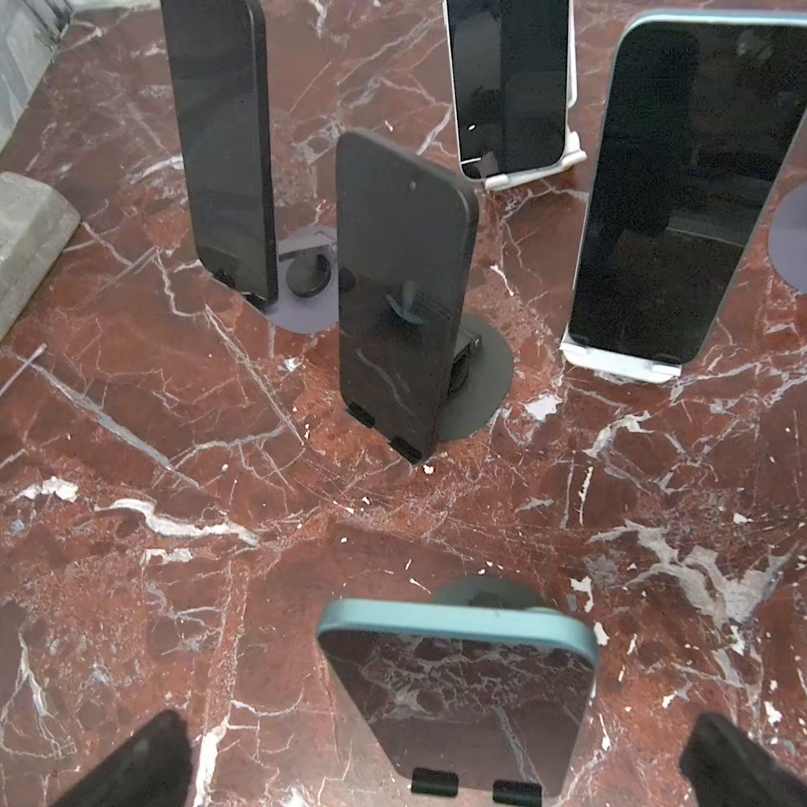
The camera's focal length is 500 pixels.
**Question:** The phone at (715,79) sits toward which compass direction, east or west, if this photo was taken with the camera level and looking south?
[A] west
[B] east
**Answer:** [A] west

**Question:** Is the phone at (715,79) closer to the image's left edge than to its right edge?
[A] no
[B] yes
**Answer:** [A] no

